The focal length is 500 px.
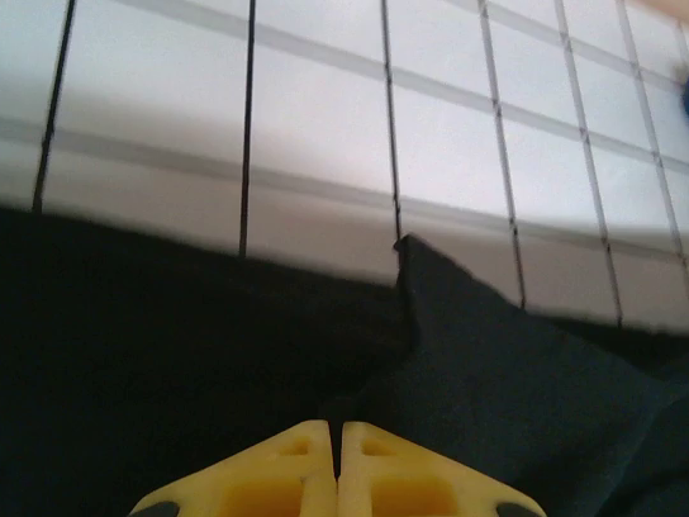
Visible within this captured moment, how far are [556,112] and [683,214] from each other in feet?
0.539

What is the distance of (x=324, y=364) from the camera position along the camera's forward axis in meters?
0.260

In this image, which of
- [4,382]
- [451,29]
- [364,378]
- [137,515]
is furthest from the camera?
[451,29]

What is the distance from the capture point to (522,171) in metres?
0.388

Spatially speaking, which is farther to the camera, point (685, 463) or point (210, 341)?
point (685, 463)

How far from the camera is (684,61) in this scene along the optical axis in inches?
22.34

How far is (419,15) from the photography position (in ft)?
1.268

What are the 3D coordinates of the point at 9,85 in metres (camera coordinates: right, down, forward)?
(-0.162, -0.084, 0.234)

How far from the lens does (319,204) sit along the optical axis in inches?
11.62

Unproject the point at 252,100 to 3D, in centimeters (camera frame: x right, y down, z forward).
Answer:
(-5.4, -9.3, 29.5)

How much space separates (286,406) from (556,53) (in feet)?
1.306

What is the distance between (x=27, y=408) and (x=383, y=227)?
0.207 metres

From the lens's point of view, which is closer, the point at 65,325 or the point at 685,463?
the point at 65,325

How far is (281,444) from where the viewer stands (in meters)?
0.080

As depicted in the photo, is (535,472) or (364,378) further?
(364,378)

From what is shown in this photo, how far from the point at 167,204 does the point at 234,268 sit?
0.047 meters

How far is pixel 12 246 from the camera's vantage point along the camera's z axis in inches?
8.23

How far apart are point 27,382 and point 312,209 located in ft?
0.544

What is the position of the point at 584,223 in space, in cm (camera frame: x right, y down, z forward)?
(19.0, -2.8, 40.4)

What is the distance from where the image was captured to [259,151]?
287mm

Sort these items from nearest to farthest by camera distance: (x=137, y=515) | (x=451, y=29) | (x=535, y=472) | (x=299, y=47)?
(x=137, y=515)
(x=535, y=472)
(x=299, y=47)
(x=451, y=29)

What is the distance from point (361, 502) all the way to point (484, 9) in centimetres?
45.0

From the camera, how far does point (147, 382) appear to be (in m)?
0.218
